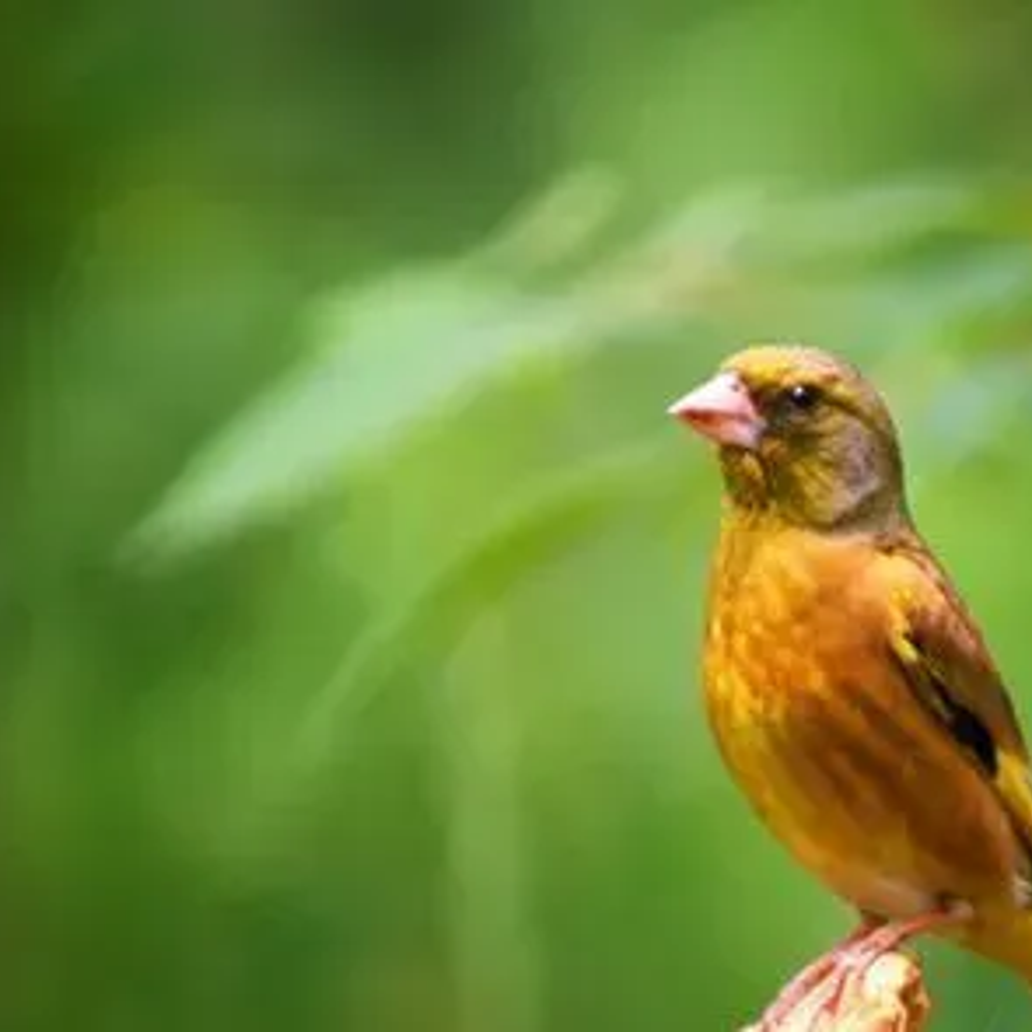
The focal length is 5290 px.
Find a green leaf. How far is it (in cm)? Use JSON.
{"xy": [362, 393], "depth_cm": 104.2}
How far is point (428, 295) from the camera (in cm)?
108.7
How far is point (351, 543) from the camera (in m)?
1.393
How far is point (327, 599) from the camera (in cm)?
141.2
